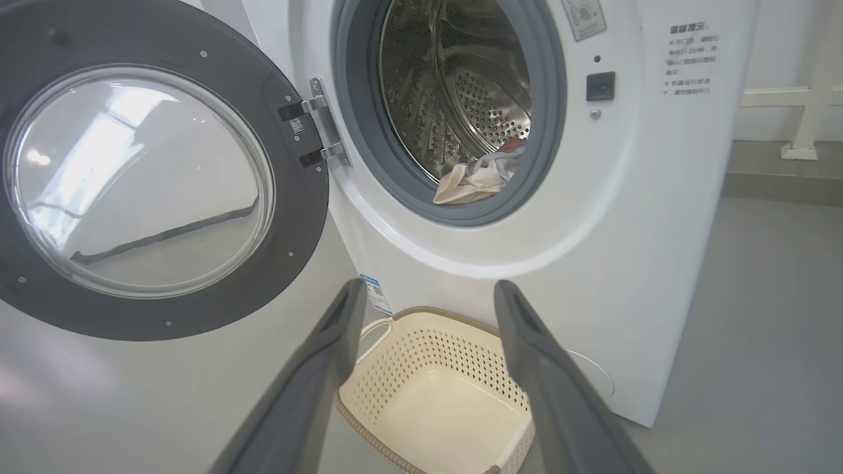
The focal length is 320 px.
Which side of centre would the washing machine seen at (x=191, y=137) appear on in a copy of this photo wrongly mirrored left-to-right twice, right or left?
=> Left
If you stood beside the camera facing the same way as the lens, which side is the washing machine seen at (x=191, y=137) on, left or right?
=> Left
